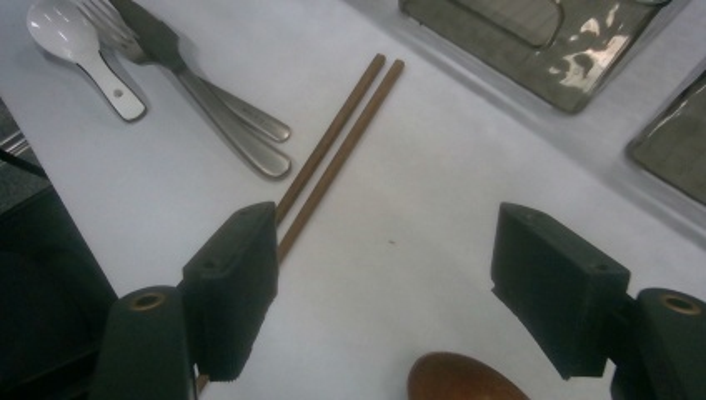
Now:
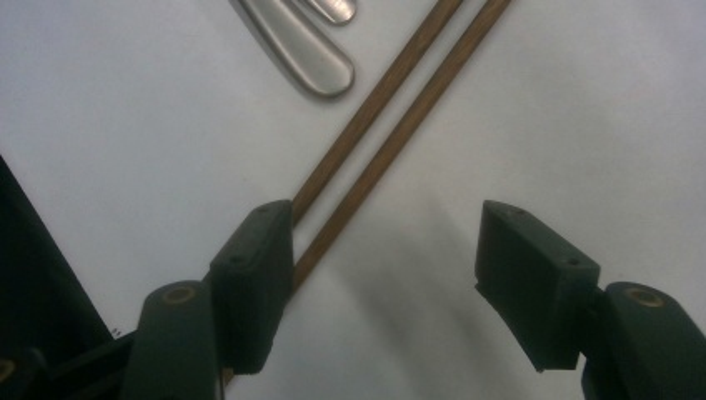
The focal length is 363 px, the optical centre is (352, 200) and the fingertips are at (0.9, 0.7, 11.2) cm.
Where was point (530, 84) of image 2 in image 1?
[392, 154]
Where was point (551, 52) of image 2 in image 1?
[401, 137]
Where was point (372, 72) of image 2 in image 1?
[301, 161]
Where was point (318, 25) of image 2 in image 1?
[268, 142]
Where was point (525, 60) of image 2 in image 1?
[387, 143]
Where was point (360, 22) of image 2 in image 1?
[292, 138]
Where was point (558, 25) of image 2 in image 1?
[403, 123]
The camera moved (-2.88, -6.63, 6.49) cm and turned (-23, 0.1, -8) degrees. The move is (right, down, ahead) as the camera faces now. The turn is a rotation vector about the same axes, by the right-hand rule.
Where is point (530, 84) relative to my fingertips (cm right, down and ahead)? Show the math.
In image 1: (392, 154)
Lens distortion: small
Without the rotation = (392, 154) rotated by (23, -0.1, 8) degrees = (415, -3)
Parallax in x = 415 − 530 = -115 px
Pixels from centre = 415 − 352 = 63 px
Depth = (focal length × move right − pixels from centre × move ahead) ÷ parallax = (363 × (-2.88) − 63 × 6.49) ÷ (-115) = (-1045.44 − 408.87) ÷ (-115) = -1454.31 ÷ (-115) = 12.6 cm
Right of the camera = (x − centre x) × depth ÷ focal length = (530 − 352) × 12.6 ÷ 363 = 6.2 cm
Down from the camera = (y − centre y) × depth ÷ focal length = (84 − 200) × 12.6 ÷ 363 = -4.0 cm
Offset = (right, down, depth) − fingertips = (6.2, -4.0, 12.6) − (0.9, 0.7, 11.2) = (5.3, -4.7, 1.4) cm
If I closed now, would that point be between the fingertips? no
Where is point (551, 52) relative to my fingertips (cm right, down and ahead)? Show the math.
In image 1: (401, 137)
Lens distortion: small
Without the rotation = (401, 137) rotated by (23, -0.1, 8) degrees = (430, -24)
Parallax in x = 430 − 551 = -121 px
Pixels from centre = 430 − 352 = 78 px
Depth = (focal length × move right − pixels from centre × move ahead) ÷ parallax = (363 × (-2.88) − 78 × 6.49) ÷ (-121) = (-1045.44 − 506.22) ÷ (-121) = -1551.66 ÷ (-121) = 12.8 cm
Right of the camera = (x − centre x) × depth ÷ focal length = (551 − 352) × 12.8 ÷ 363 = 7.0 cm
Down from the camera = (y − centre y) × depth ÷ focal length = (52 − 200) × 12.8 ÷ 363 = -5.2 cm
Offset = (right, down, depth) − fingertips = (7.0, -5.2, 12.8) − (0.9, 0.7, 11.2) = (6.1, -5.9, 1.6) cm
If I closed now, would that point be between the fingertips? no
